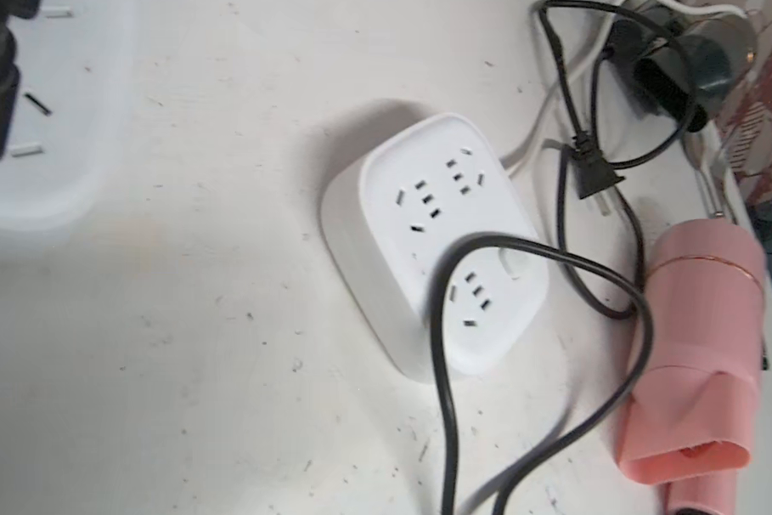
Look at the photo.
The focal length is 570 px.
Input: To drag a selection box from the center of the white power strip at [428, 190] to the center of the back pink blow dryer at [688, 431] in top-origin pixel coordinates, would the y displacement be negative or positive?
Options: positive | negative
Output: positive
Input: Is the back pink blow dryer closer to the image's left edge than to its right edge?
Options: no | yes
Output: no
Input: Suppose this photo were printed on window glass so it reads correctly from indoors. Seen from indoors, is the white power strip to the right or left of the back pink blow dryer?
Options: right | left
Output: left
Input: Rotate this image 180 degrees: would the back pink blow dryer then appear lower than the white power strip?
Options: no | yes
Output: no
